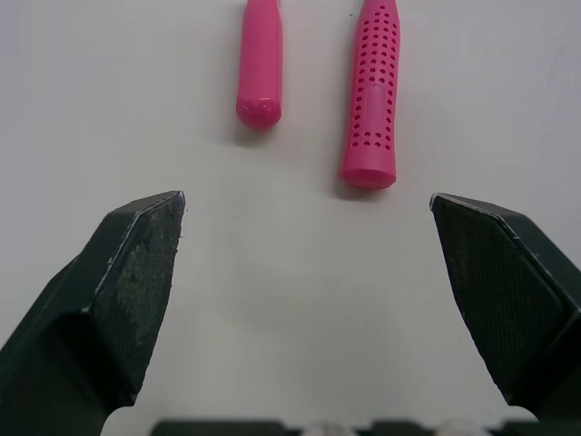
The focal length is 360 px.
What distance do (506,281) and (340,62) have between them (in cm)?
14.3

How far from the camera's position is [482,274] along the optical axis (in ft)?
0.246

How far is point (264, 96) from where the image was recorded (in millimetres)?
158

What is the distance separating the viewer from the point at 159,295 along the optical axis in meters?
0.077

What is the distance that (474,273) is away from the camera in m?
0.078

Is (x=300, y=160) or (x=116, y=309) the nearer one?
(x=116, y=309)

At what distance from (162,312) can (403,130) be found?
0.420 ft

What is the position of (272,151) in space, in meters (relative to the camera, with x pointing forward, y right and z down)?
(0.164, -0.008, -0.030)

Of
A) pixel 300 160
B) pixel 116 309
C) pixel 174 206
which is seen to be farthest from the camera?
pixel 300 160

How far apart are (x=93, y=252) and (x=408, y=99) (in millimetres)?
150

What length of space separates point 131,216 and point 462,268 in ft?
0.240

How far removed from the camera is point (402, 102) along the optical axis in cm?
16.5

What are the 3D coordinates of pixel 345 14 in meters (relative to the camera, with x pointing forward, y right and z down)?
(0.189, 0.029, -0.108)

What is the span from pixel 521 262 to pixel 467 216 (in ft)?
0.059

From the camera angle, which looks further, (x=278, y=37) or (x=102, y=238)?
(x=278, y=37)

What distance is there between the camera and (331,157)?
0.524 ft

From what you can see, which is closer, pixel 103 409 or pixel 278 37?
pixel 103 409

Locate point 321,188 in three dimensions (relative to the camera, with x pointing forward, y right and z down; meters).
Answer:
(0.155, 0.013, -0.012)

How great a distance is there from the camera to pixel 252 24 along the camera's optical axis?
0.174 meters

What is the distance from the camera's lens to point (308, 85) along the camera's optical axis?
17.5 cm

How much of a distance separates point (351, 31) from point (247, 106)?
0.073m

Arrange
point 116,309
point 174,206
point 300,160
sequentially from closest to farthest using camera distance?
1. point 116,309
2. point 174,206
3. point 300,160

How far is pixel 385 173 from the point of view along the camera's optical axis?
14.4cm
